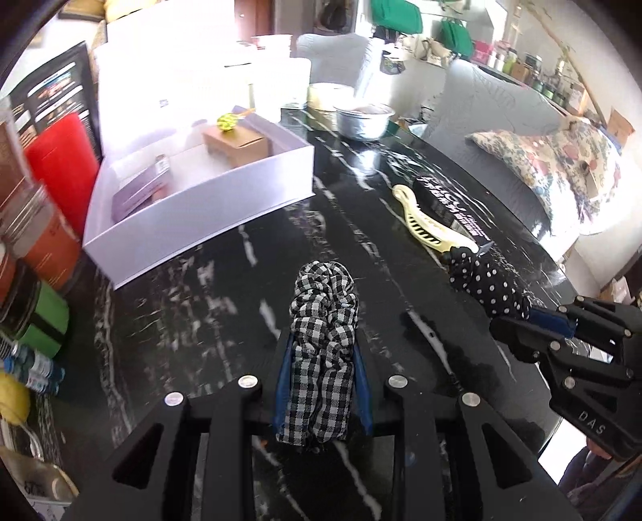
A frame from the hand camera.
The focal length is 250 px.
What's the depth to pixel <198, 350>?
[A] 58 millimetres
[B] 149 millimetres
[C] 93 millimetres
B
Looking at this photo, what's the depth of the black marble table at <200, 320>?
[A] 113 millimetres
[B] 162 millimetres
B
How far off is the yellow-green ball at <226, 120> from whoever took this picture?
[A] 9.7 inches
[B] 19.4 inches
A
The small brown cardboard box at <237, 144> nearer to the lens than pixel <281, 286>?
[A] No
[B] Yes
A
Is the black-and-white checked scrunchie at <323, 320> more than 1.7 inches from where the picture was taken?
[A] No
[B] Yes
B
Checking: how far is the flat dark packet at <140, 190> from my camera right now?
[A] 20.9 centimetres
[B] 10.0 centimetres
A
